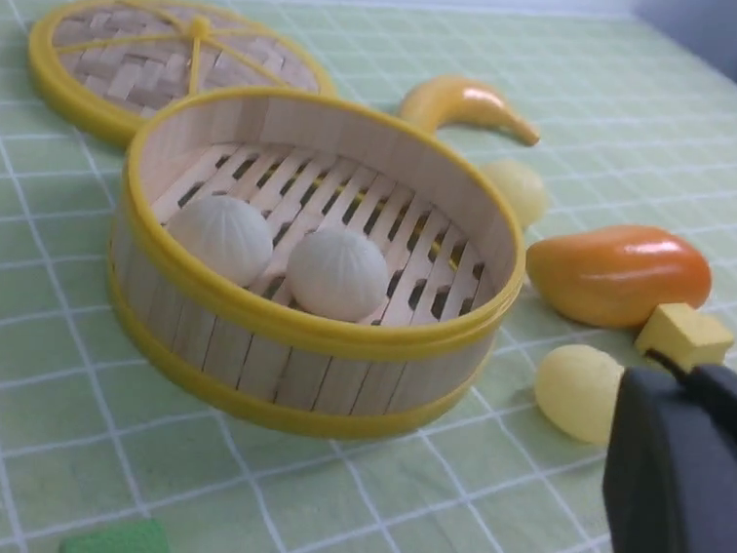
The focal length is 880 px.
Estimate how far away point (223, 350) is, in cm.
39.2
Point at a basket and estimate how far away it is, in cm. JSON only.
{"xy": [329, 164], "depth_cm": 55.3}
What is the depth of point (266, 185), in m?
0.516
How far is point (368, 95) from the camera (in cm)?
73.3
